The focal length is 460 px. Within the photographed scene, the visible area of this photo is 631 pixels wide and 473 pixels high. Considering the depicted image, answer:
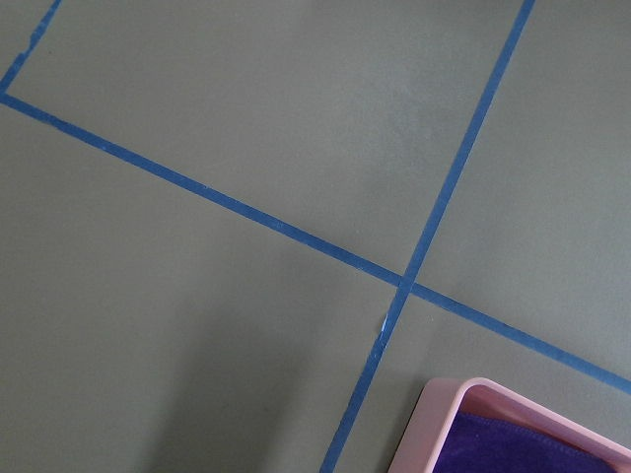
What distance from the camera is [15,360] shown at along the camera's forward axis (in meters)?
0.37

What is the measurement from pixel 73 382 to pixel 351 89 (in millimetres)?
345

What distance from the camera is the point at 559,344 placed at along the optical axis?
1.242 ft

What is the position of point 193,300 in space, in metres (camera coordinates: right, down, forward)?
(-0.103, 0.054, 0.380)

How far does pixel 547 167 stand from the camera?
0.41 meters

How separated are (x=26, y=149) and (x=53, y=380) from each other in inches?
7.95

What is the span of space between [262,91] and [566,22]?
29.9 cm

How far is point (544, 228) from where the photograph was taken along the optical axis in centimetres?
39.7

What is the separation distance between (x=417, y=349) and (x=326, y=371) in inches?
3.02

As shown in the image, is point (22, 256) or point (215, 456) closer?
point (215, 456)

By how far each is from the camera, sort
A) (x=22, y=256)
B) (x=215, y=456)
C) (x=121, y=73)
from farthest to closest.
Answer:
(x=121, y=73)
(x=22, y=256)
(x=215, y=456)

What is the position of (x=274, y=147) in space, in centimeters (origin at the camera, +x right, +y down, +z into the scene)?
(-3.8, -7.8, 40.7)

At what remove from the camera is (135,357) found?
37.1cm

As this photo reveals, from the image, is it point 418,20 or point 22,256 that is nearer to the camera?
point 22,256

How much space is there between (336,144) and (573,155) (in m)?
0.21

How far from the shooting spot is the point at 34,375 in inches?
14.43

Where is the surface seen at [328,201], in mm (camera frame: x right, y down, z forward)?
(11, -29, 398)

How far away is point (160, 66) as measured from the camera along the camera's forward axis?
42.0 centimetres

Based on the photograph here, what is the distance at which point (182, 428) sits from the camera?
0.36 m

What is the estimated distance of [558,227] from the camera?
15.64 inches

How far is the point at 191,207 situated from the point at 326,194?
4.64 inches

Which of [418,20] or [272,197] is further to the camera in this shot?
[418,20]

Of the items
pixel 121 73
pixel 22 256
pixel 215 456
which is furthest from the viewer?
pixel 121 73
